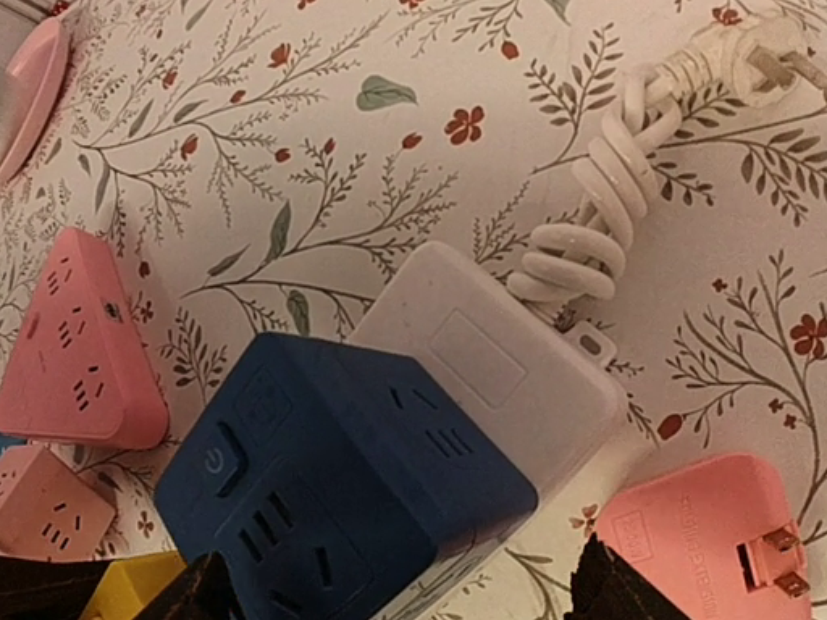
Prompt: Which way would a fan aimed from the blue cube plug at pixel (338, 480) at the pink cube socket at pixel (79, 385) push the air, left or right as seen by the camera?
Response: left

Prompt: Would a student be correct in claiming the camera is closer to the blue cube plug at pixel (338, 480) than to the pink cube socket at pixel (79, 385)?
Response: yes

Prompt: If a sheet slid horizontally across the camera's lens and covered the pink cube socket at pixel (79, 385) before the blue cube plug at pixel (338, 480), which side did it come in from, right or left?
Response: left

